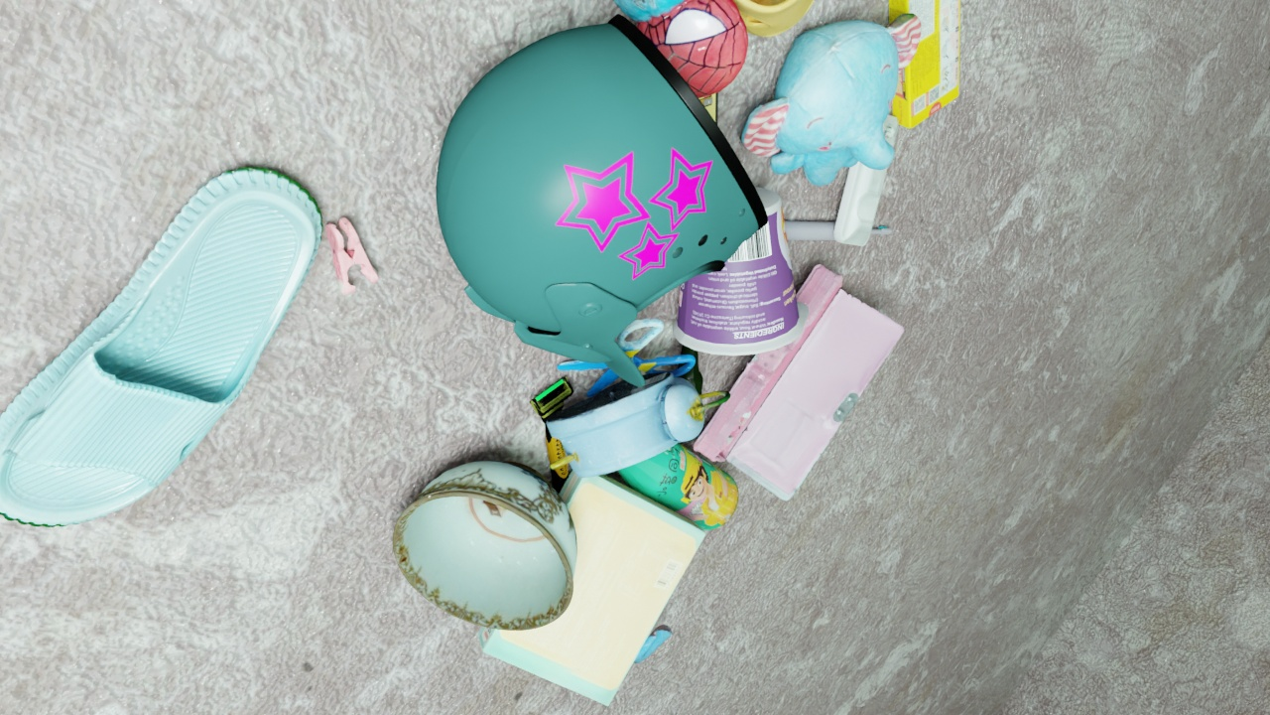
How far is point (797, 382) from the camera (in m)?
0.900
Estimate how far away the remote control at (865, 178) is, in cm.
92.5
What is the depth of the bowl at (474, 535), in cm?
78.6
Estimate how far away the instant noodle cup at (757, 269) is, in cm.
82.2
